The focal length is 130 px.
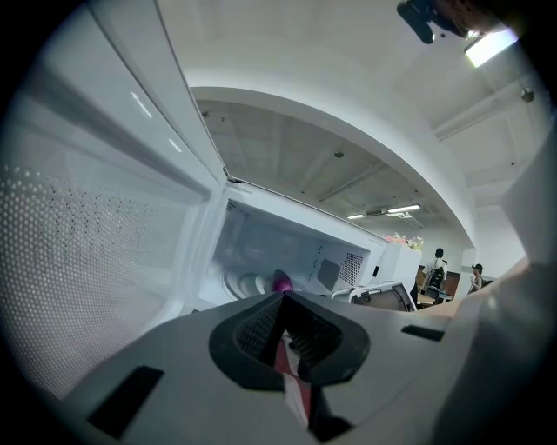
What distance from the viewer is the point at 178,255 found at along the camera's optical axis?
0.133 meters

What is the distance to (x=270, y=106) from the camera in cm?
110.3

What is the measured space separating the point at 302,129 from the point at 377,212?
147.45 inches

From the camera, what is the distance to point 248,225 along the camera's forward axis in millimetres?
452

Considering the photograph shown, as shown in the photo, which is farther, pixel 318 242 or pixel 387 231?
pixel 387 231

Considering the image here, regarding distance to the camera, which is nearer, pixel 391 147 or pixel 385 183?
pixel 391 147

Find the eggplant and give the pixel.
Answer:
(281, 281)

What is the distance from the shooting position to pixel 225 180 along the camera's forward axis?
17.8cm

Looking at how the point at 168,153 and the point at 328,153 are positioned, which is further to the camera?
the point at 328,153

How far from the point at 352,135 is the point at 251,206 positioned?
1.501 metres

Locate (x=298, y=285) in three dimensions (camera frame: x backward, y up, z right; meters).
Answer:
(-0.411, -0.208, 0.066)

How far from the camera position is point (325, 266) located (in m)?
0.382

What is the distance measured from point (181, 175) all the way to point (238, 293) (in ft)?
0.805

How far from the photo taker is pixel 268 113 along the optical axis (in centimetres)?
226.4

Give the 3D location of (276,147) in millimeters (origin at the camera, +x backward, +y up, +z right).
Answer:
(-3264, 2069, -76)

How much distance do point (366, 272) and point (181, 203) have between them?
1.026ft

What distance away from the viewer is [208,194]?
5.54 inches

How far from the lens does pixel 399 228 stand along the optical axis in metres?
3.804
